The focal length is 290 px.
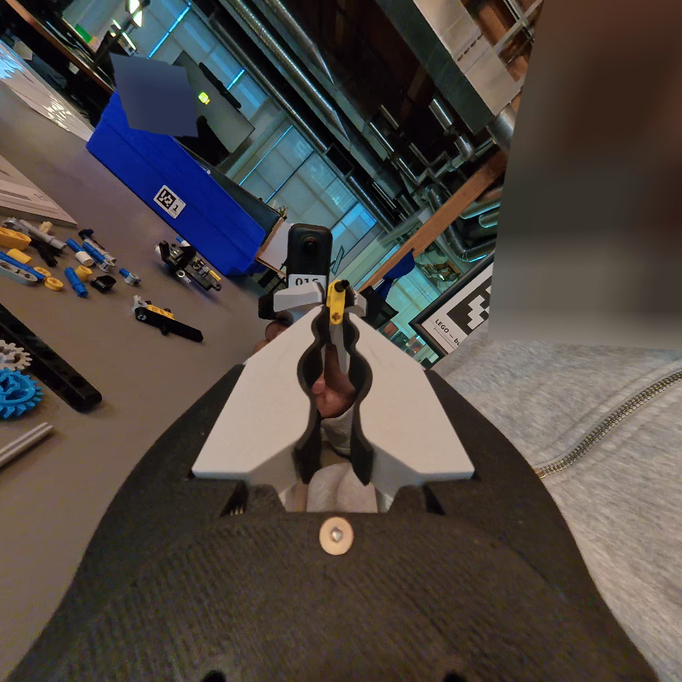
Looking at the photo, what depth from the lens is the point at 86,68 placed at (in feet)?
5.554

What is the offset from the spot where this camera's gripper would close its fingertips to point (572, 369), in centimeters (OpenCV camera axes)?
(18.0, 3.6, 7.0)

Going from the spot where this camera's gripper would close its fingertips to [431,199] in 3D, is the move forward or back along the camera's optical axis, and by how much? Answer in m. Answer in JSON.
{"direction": "forward", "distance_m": 3.773}

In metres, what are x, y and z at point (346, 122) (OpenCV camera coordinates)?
(0.086, -3.658, 4.795)

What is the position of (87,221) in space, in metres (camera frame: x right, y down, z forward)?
(-0.233, -0.110, 0.264)

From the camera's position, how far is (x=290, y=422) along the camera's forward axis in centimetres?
7.6

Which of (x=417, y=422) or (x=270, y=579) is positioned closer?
(x=270, y=579)

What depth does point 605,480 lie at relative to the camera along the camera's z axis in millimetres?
156

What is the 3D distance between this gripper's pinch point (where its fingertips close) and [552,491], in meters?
0.163

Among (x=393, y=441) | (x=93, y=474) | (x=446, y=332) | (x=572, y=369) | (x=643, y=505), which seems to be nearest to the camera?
(x=393, y=441)

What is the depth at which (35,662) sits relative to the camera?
40 millimetres

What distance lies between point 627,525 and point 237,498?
0.187 m

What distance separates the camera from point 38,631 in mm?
75

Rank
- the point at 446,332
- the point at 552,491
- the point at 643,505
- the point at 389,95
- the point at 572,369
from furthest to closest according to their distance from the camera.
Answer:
the point at 389,95
the point at 446,332
the point at 572,369
the point at 552,491
the point at 643,505

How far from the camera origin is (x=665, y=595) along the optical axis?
116 mm

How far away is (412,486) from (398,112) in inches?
197.09

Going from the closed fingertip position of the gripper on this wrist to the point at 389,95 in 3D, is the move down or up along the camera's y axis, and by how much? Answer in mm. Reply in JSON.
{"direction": "up", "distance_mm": 3252}

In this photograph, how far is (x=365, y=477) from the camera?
0.078 m

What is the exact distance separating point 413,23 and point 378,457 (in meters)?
3.214

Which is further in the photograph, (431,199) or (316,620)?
(431,199)

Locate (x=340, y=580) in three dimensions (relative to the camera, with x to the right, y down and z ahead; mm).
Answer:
(0, 38, 45)

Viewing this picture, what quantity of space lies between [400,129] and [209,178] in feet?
15.047

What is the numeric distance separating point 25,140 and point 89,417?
352 millimetres

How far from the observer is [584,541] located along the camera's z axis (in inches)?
5.67

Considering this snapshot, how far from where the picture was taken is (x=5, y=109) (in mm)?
310

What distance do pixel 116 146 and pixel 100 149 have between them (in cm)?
2.4

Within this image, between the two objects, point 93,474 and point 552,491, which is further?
point 552,491
